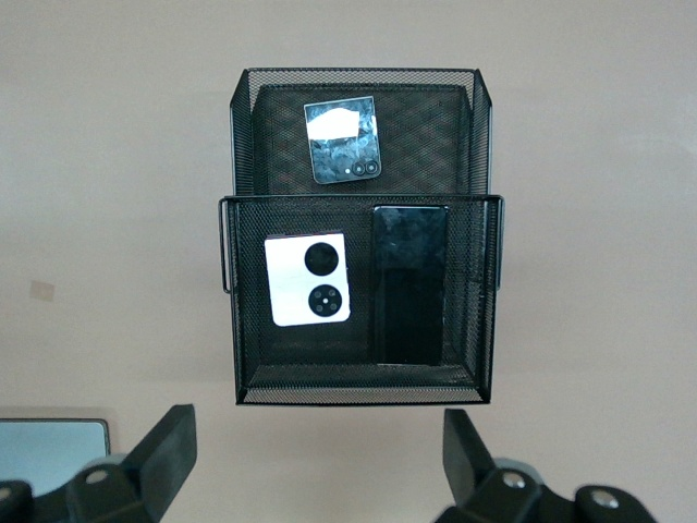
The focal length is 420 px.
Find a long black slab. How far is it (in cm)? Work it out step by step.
Position in the image: (411, 283)
Endpoints: (405, 363), (410, 208)
Apparent span = sqrt((410 - 405)^2 + (363 - 208)^2) = 155 px
True span: about 15.3 cm
Distance from the camera = focal length * true span / apparent span = 420 * 15.3 / 155 = 41.5 cm
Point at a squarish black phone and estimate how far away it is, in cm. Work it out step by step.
Position in the image: (343, 140)
Endpoints: (338, 101), (348, 181)
Apparent span = sqrt((348 - 338)^2 + (181 - 101)^2) = 81 px
True span: about 8.2 cm
Distance from the camera = focal length * true span / apparent span = 420 * 8.2 / 81 = 42.5 cm
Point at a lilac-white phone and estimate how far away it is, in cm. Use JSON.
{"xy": [310, 279], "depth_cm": 39.7}
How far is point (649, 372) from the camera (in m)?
0.561
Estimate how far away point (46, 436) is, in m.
0.567
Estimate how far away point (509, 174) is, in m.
0.524
